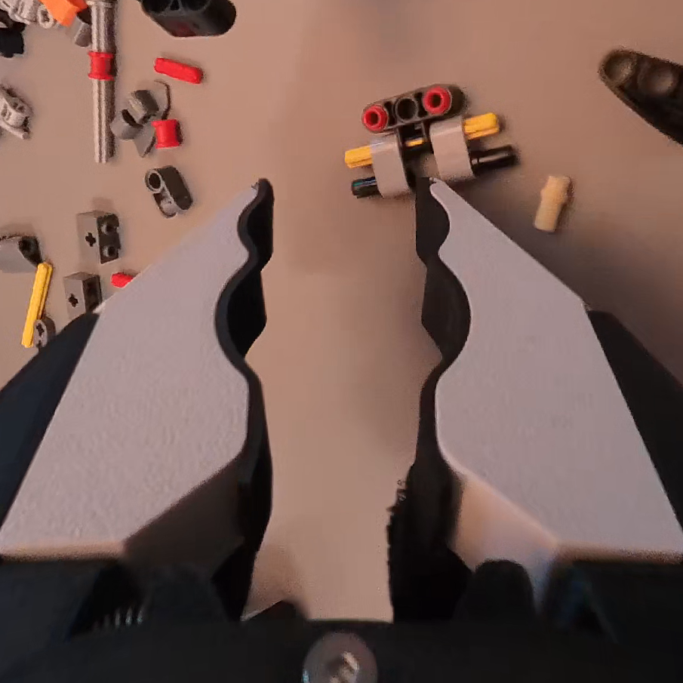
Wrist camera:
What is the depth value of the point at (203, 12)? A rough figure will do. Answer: From where the picture was taken, the point at (203, 12) is about 4 inches away.
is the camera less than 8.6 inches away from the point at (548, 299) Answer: Yes
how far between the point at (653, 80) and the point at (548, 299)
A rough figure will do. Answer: The 3D distance between the point at (653, 80) and the point at (548, 299) comes to 2 inches.
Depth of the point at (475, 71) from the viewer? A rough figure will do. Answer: The camera sees the point at (475, 71) at a depth of 5 inches.
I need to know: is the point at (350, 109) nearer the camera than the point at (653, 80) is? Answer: No
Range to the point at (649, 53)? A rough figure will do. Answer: The camera is separated from the point at (649, 53) by 5 inches.
